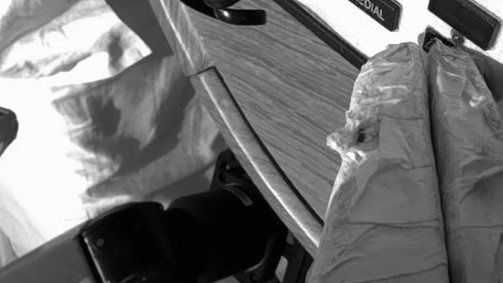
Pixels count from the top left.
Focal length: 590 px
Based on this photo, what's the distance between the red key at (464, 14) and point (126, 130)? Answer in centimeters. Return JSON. {"estimate_cm": 62.7}
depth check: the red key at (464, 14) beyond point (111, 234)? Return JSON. {"estimate": false}
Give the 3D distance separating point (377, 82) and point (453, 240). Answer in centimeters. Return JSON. {"estimate_cm": 3.6}
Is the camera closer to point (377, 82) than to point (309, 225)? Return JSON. {"estimate": true}
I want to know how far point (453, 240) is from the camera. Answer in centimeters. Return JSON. {"estimate_cm": 8.2}
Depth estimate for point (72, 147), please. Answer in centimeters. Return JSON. {"estimate_cm": 67.7}
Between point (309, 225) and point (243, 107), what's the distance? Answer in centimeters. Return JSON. {"estimate_cm": 6.0}
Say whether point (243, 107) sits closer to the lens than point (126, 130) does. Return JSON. {"estimate": true}
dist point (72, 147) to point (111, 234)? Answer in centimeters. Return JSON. {"estimate_cm": 20.1}
